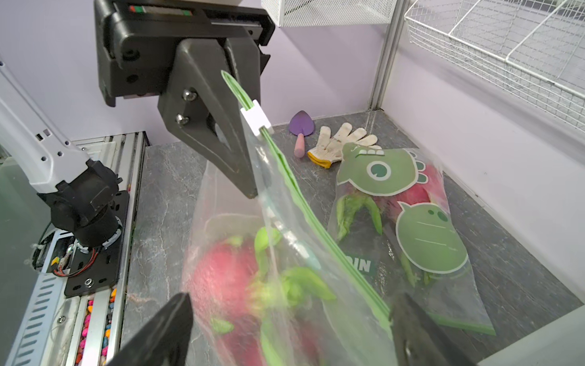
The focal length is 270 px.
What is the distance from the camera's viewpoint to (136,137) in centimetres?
69.3

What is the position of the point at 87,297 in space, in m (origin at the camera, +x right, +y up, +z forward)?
(-0.318, -0.163, 0.423)

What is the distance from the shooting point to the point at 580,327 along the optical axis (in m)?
0.335

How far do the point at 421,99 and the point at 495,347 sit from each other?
541mm

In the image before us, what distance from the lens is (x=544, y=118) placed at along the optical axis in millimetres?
476

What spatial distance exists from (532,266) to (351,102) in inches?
22.76

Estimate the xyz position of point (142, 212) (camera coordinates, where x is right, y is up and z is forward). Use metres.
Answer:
(-0.302, -0.053, 0.536)

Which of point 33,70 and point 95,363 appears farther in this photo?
point 33,70

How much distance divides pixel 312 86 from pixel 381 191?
424 mm

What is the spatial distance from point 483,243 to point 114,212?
0.718m

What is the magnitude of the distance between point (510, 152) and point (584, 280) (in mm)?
231

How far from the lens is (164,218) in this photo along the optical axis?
530mm

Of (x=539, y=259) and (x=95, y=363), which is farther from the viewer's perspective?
(x=539, y=259)

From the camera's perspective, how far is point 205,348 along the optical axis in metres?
0.386

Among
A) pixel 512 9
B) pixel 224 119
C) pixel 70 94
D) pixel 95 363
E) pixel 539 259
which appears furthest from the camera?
pixel 70 94

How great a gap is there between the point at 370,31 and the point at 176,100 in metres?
0.755

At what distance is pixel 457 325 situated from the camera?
41.3cm

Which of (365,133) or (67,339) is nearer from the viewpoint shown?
(67,339)

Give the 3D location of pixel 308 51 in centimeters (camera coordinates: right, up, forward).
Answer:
(4.5, 34.2, 70.9)

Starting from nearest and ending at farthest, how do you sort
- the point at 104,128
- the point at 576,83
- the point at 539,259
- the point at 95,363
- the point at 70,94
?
the point at 95,363 → the point at 576,83 → the point at 539,259 → the point at 70,94 → the point at 104,128

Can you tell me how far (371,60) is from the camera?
793 mm

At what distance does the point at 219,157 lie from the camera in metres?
0.134

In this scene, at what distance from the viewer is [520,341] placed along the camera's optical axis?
0.320m
